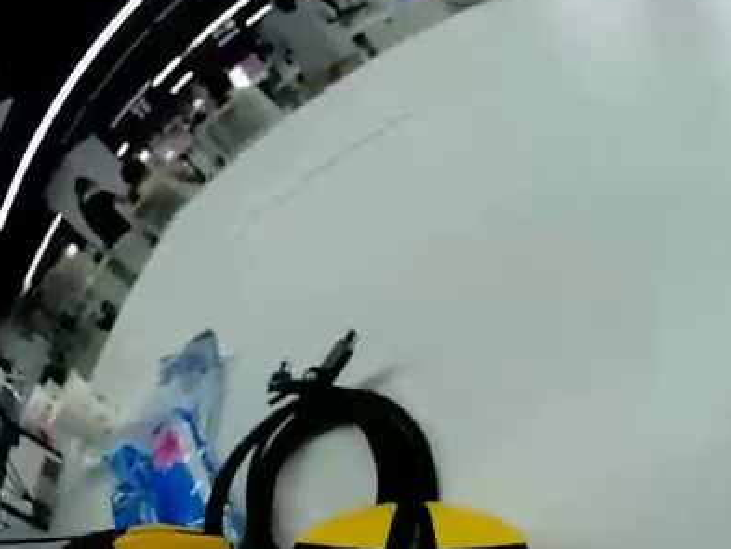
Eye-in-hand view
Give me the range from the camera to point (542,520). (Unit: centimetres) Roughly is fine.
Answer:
10
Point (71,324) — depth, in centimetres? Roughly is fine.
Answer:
377
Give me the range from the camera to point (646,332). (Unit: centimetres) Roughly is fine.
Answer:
12
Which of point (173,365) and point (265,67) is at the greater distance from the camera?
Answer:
point (265,67)
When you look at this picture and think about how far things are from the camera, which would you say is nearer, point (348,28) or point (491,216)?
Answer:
point (491,216)
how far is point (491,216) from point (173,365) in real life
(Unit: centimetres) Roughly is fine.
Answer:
27
